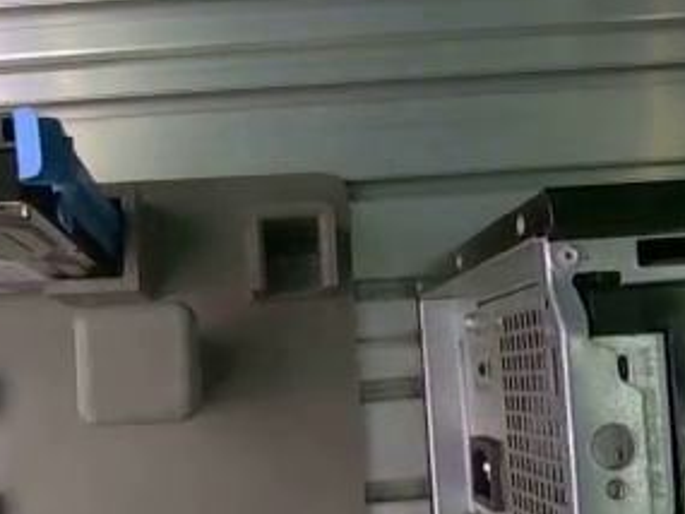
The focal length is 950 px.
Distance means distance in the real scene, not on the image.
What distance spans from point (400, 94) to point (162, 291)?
12.4 cm

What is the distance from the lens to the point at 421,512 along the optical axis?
1.215ft

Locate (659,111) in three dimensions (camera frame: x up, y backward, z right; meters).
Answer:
(0.058, -0.401, 0.128)

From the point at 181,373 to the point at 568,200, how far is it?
97mm

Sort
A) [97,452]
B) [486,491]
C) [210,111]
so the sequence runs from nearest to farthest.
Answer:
[486,491]
[97,452]
[210,111]

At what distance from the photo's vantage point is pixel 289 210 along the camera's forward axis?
338 mm

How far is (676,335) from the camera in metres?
0.21

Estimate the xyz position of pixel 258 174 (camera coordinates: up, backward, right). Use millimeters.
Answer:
(33, -382, -34)

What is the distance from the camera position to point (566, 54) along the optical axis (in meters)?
0.40

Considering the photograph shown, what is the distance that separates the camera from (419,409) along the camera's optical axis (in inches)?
14.79

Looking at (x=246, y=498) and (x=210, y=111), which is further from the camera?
(x=210, y=111)

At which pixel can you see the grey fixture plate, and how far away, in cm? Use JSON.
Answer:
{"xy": [219, 471], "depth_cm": 35.9}

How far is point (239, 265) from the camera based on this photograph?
14.55 inches

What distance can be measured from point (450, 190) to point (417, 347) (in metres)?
0.06

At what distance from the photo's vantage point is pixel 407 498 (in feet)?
1.22

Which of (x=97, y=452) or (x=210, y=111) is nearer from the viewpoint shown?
(x=97, y=452)

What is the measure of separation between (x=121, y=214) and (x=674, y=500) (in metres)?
0.21

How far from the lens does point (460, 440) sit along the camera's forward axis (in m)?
0.36
